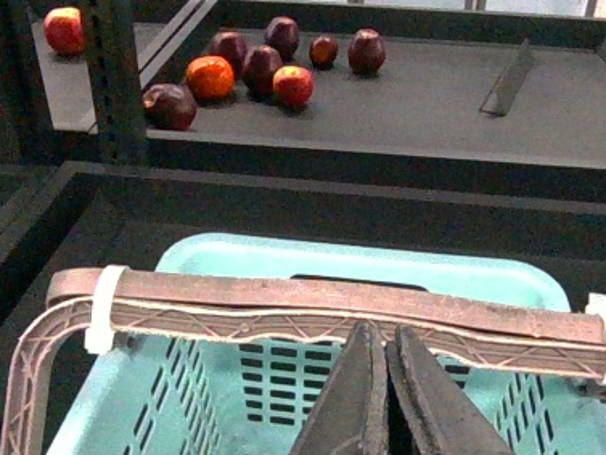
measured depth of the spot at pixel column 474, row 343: 250mm
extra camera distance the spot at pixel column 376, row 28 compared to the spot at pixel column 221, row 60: 288mm
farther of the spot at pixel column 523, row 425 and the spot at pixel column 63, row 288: The spot at pixel column 523, row 425
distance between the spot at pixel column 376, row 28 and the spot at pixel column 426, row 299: 1350mm
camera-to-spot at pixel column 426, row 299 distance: 254mm
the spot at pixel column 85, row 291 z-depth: 269mm
